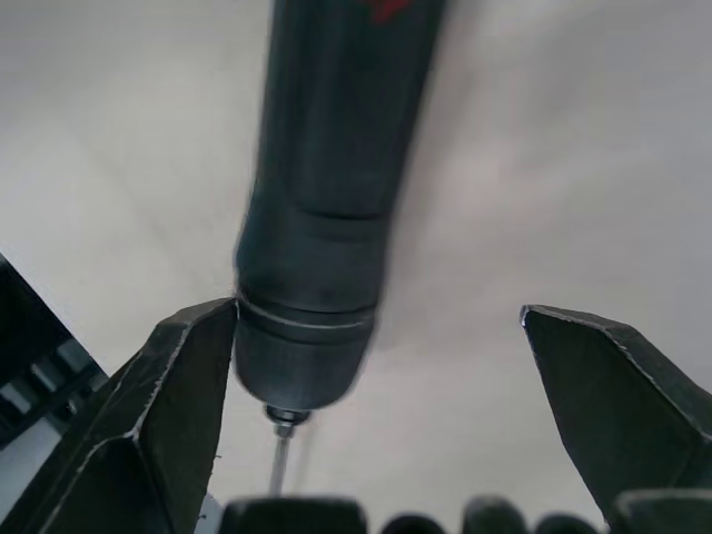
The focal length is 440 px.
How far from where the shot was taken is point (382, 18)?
0.260 feet

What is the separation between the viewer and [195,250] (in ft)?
0.426

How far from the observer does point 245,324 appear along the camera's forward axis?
0.105 m

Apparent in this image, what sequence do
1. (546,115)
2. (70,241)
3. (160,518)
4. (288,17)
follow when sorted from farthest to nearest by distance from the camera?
(70,241) > (546,115) > (288,17) > (160,518)

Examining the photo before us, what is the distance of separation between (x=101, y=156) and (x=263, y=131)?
0.189 feet

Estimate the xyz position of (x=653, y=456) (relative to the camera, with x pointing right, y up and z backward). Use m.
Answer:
(0.044, -0.028, -0.064)

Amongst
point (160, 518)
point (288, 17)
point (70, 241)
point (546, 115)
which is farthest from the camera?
point (70, 241)

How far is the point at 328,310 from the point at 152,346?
0.038 meters

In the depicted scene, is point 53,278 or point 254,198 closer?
point 254,198

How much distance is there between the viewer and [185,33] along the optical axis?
0.105 meters

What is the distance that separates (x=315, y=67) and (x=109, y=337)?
11.8 centimetres

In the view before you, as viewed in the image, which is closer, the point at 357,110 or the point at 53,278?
the point at 357,110

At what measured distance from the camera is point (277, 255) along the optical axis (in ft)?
0.307

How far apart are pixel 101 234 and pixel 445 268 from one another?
0.103m

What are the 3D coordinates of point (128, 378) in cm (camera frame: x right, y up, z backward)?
(-3.4, -1.7, -6.4)

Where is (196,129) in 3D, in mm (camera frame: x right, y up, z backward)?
(-43, 36, -115)

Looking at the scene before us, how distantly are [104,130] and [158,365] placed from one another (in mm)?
83

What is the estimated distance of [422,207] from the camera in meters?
0.116

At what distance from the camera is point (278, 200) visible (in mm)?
92

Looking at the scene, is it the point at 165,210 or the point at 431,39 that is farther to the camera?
the point at 165,210

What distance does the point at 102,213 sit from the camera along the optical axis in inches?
5.04

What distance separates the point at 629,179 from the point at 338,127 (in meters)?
0.076

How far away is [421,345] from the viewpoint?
12.0 centimetres
